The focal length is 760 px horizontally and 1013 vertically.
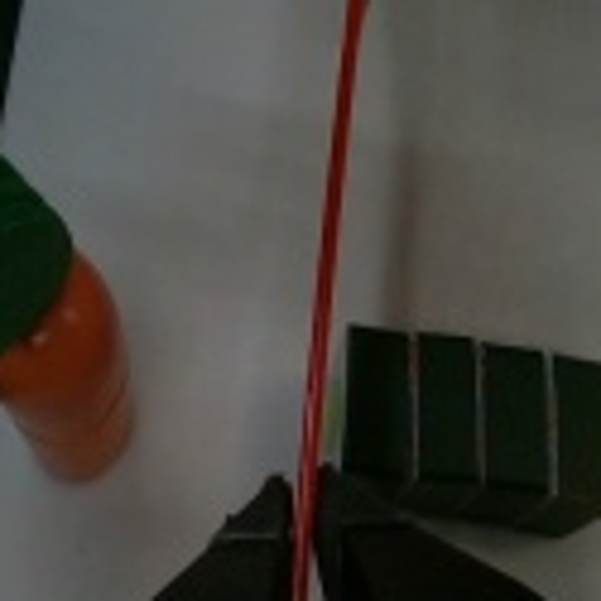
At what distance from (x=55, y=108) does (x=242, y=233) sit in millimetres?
83

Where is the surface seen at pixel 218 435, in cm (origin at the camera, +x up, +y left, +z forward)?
(-3.6, 2.9, 26.9)

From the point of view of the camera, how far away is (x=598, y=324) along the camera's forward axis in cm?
30.7

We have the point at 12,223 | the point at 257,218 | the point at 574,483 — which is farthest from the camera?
the point at 257,218

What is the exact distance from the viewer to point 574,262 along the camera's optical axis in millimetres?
315

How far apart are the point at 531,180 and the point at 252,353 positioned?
0.442 feet

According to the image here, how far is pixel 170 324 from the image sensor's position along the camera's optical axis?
0.28 m

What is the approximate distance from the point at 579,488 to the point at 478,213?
0.350 feet

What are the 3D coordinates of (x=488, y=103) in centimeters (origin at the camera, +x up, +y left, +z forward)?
(6.3, -8.1, 33.4)

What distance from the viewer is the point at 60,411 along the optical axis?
0.20 m

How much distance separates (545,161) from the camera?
330 millimetres

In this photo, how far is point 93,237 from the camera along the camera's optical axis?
0.28 m

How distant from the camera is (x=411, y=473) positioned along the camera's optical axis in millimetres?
233

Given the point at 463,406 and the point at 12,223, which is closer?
the point at 12,223

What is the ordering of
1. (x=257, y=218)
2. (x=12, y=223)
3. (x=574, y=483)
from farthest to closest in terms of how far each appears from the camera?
(x=257, y=218) → (x=574, y=483) → (x=12, y=223)

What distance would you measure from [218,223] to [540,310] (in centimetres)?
13.1

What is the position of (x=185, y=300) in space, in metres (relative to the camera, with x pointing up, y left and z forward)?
(0.000, 0.043, 0.282)

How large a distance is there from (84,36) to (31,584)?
0.543 feet

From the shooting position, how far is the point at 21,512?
0.815 feet

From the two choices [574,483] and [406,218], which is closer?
[574,483]

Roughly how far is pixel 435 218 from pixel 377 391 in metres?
0.09

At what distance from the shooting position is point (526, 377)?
24.9 centimetres

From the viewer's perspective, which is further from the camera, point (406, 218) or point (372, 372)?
point (406, 218)
